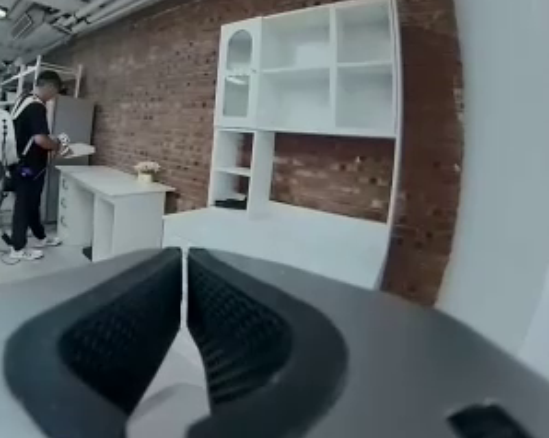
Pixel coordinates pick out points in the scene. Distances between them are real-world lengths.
the spot at x=382, y=56 to the spot at x=275, y=232 straight line: 1.1 m.
the desk at x=306, y=242 depth value: 1.4 m.
the spot at x=382, y=56 z distance from camera: 1.3 m.
estimated depth of the spot at x=443, y=19: 1.2 m.
the spot at x=183, y=168 vs the spot at x=286, y=201 depth delta: 0.3 m.
